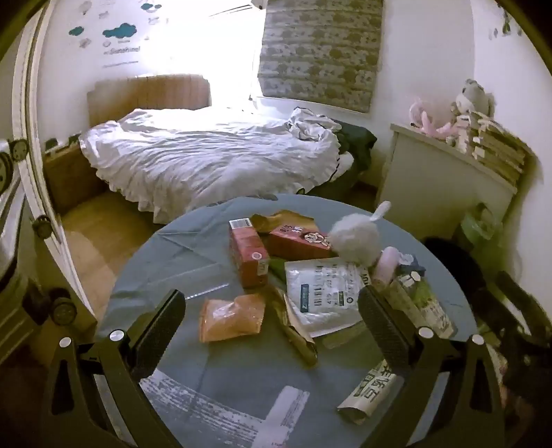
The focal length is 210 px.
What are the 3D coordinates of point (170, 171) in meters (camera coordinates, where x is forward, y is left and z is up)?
(0.795, 0.437, 0.223)

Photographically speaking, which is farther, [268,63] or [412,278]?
[268,63]

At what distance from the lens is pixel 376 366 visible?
18.2 cm

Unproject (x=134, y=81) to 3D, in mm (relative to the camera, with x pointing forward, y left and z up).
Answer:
(1469, 1433, 1488)

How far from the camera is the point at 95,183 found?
52.02 inches

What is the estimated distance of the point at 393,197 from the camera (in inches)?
29.46

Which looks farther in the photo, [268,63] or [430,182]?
[268,63]

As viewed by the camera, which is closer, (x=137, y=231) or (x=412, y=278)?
(x=412, y=278)

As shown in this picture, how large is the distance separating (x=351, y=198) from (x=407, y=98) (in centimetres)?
105.7

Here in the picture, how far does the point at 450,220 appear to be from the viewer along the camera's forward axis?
635 millimetres

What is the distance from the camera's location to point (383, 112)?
4.976 feet

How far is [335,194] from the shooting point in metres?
1.190

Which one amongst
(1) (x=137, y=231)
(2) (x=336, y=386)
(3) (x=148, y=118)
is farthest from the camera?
(3) (x=148, y=118)

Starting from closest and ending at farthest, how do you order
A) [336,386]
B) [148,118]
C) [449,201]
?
1. [336,386]
2. [449,201]
3. [148,118]

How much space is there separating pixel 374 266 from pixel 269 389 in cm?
20.7

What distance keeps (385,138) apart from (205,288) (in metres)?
1.923

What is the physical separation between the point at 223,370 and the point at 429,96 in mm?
2084

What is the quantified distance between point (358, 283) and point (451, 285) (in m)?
0.243

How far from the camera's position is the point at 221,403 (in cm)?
14.0

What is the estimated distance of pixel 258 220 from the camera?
32.6 cm

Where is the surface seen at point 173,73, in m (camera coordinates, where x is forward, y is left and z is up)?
(1.838, 1.184, 1.773)

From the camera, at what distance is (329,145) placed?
1163 mm

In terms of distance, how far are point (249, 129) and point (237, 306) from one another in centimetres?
169.8
